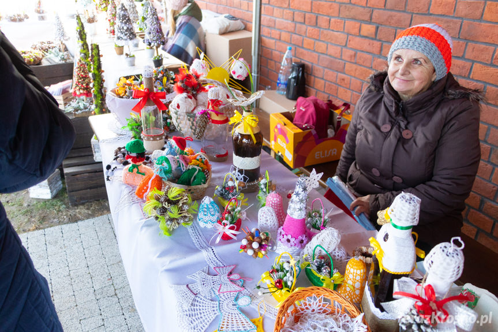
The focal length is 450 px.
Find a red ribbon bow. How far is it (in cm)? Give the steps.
Location: (430, 302)
Edge pixels: (392, 294), (467, 300)
Size in pixels = √((467 − 392)² + (300 − 294)²) = 75 px
Physical size ≈ 14.3 cm
Distance from the camera = focal length × physical size / size in pixels = 450 × 14.3 / 75 = 85.8 cm
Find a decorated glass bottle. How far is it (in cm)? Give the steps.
Location: (152, 116)
Edge pixels: (147, 66), (154, 149)
Size in pixels = √((154 − 147)² + (149 − 66)²) = 83 px
Physical size ≈ 30.6 cm
Distance from the camera = focal length × physical size / size in pixels = 450 × 30.6 / 83 = 165.9 cm
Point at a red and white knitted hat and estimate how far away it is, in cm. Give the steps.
Location: (427, 45)
Edge pixels: (399, 33), (450, 56)
Size in pixels = √((450 − 399)² + (56 − 33)²) = 56 px
Physical size ≈ 18.1 cm
Distance from the camera = focal length × physical size / size in pixels = 450 × 18.1 / 56 = 145.4 cm
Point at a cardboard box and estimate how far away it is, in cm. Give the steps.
Location: (306, 141)
Edge pixels: (270, 138), (343, 144)
Size in pixels = √((343 − 270)² + (144 − 138)²) = 73 px
Physical size ≈ 36.0 cm
Distance from the camera = focal length × physical size / size in pixels = 450 × 36.0 / 73 = 221.9 cm
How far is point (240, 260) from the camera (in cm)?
121.7
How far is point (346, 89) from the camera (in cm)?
256.4
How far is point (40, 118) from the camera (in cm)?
97.9
